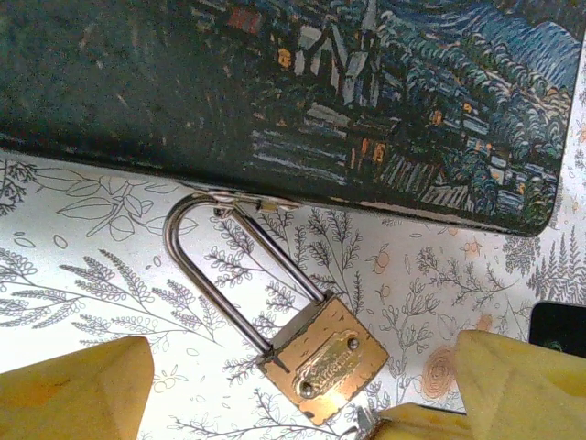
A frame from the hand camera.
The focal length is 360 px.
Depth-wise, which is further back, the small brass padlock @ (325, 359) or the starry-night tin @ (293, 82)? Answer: small brass padlock
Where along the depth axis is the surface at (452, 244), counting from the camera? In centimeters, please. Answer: 24.5
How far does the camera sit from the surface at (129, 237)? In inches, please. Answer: 5.5
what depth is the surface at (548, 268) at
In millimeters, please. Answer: 322
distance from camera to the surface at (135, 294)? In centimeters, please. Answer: 14.3
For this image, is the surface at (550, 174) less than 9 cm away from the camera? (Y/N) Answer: N
